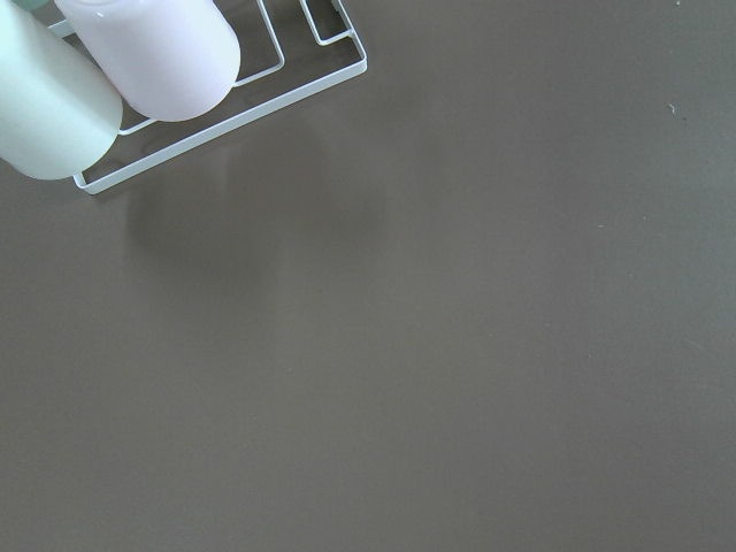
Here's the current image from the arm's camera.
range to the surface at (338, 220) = 15.1 in
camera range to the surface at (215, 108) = 15.7 in
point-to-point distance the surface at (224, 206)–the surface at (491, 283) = 7.8 in
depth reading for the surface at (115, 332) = 14.8 in
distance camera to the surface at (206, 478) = 14.1 in
